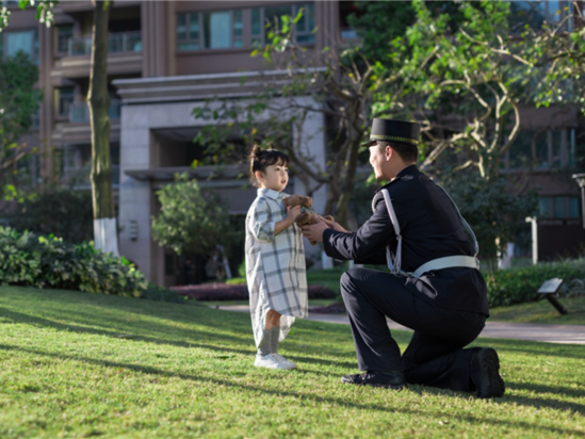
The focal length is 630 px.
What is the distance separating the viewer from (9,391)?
10.5 ft

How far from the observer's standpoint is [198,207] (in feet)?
80.2

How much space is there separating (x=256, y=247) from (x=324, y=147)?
73.6ft

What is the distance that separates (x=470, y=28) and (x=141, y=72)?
63.3ft

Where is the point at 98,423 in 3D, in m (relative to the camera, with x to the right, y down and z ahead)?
(-0.88, 0.92, 2.81)

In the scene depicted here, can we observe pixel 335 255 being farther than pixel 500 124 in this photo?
No

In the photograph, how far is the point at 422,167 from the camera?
58.6ft

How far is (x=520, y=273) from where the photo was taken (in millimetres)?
14211

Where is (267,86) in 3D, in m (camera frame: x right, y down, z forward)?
(-0.60, -3.25, 15.33)

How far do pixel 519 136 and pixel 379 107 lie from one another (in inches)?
599

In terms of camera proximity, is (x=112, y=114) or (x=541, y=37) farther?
(x=112, y=114)

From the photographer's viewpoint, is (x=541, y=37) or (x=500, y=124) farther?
(x=500, y=124)

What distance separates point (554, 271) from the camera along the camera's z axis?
13994 mm

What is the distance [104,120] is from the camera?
12.7 meters

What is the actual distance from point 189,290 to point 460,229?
17003 millimetres

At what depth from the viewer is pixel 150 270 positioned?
27.9m

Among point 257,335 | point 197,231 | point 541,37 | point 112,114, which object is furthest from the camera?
point 112,114

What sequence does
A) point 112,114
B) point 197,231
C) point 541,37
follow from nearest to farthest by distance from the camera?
point 541,37
point 197,231
point 112,114

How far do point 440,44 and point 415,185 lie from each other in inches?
461

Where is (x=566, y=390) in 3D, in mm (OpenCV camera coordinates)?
(1842, 1151, 4269)

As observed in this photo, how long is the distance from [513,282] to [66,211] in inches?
779

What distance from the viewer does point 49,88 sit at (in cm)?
3258

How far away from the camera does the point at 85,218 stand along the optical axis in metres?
27.6
